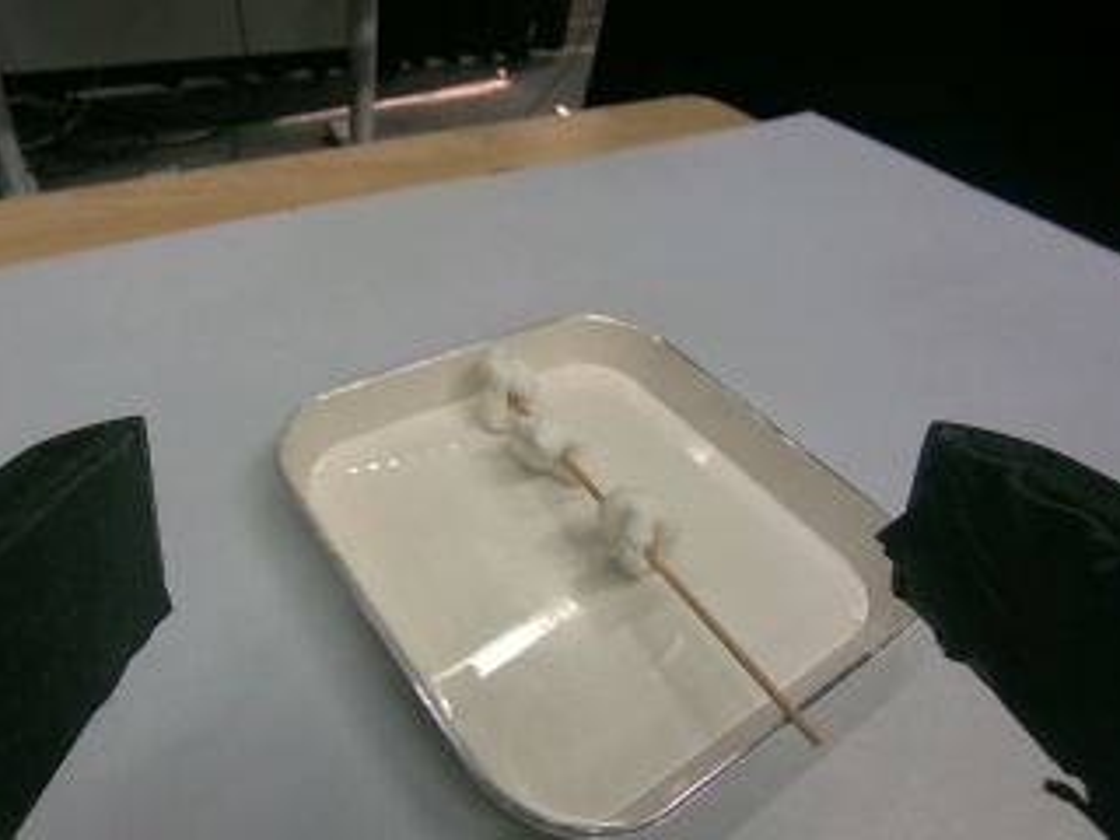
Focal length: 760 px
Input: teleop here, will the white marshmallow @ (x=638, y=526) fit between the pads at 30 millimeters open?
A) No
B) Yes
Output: B)
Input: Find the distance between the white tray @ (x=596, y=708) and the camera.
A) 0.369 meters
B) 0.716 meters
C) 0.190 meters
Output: C)
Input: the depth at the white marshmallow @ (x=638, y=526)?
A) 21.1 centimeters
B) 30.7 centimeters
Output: A)
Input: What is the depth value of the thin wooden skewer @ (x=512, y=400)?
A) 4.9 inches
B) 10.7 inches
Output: B)
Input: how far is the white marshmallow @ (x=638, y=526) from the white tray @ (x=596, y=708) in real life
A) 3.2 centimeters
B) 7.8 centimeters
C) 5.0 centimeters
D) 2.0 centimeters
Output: C)
